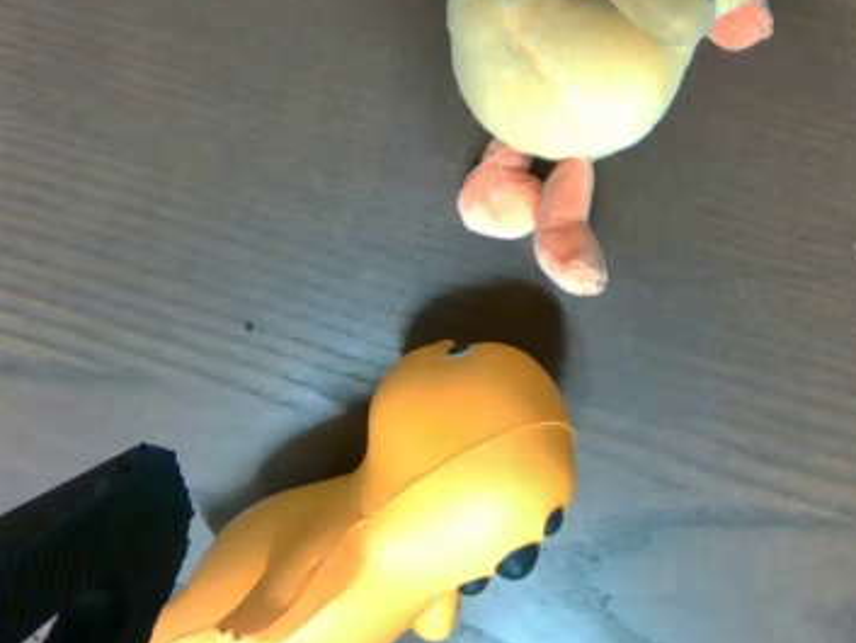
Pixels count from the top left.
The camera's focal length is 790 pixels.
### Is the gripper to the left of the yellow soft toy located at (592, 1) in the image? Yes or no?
Yes

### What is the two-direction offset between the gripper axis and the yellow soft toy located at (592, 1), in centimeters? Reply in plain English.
The alignment correction needed for the yellow soft toy located at (592, 1) in the gripper's frame is 1.2 cm to the right and 3.1 cm up.

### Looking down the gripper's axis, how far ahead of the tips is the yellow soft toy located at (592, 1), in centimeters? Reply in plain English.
For the fingertips to be even with the yellow soft toy located at (592, 1), the arm must advance 14.0 cm.

